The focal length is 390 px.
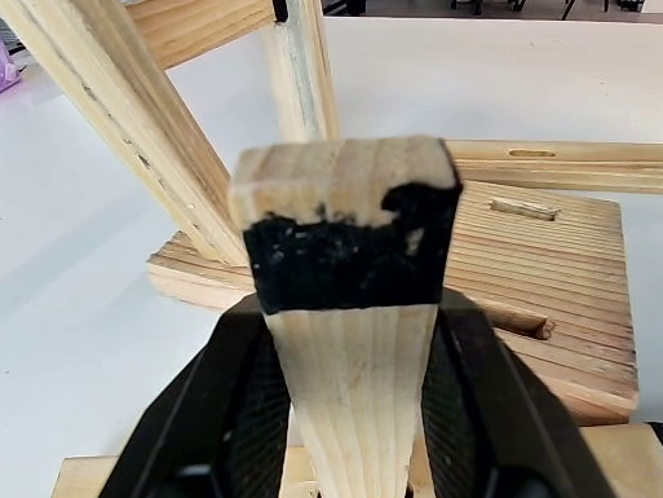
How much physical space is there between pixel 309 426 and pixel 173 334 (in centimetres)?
12.5

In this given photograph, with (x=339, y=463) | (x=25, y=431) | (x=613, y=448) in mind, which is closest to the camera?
(x=339, y=463)

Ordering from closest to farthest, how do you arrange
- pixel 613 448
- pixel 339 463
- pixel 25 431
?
pixel 339 463 → pixel 613 448 → pixel 25 431

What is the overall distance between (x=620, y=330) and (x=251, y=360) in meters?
0.151

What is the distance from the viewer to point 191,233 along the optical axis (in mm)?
197

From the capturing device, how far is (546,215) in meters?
0.204

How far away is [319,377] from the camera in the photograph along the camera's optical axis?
2.94 inches

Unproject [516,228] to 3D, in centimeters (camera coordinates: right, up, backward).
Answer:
(9.3, 1.0, -19.6)

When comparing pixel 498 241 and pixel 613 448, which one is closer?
pixel 613 448

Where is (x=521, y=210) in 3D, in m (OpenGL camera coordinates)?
(0.102, 0.021, -0.209)

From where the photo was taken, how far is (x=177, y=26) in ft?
0.539

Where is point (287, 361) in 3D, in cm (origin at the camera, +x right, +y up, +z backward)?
(-0.8, -2.1, -7.2)

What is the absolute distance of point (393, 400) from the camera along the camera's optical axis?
0.079 meters

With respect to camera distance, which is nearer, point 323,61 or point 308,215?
point 308,215

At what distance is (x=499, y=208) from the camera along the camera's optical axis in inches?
8.41

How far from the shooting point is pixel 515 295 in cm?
16.3

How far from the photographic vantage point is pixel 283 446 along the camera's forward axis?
7.7cm

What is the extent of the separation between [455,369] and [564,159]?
25.4cm

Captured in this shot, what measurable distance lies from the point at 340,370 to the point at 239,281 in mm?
129

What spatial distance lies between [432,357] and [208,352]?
0.040 m

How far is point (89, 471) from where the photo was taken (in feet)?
0.428

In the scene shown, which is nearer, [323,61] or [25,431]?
[25,431]

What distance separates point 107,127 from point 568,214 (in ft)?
0.706
